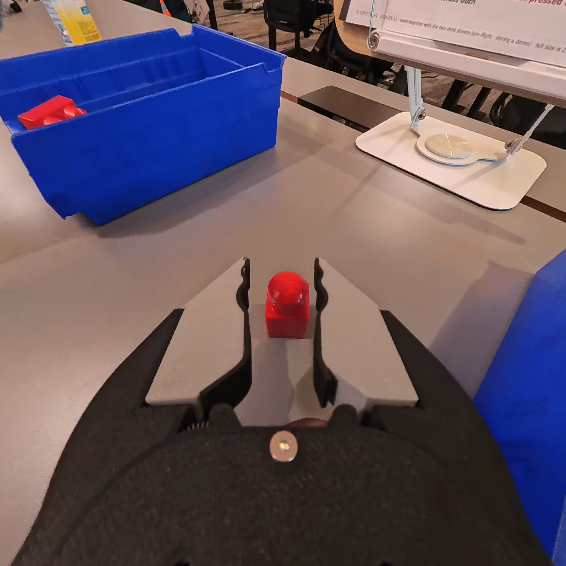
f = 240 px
the glossy red one-stud block at <286, 309> distance from viewpoint - 0.16 metres.
the point at <294, 386> distance from viewpoint - 0.18 metres.
the point at <520, 405> distance from viewpoint - 0.12 metres.
the point at <185, 211> distance from viewpoint - 0.28 metres.
the point at <118, 179> distance from viewpoint - 0.24 metres.
the point at <68, 202> distance from viewpoint - 0.23 metres.
camera depth of the point at <242, 144> - 0.32 metres.
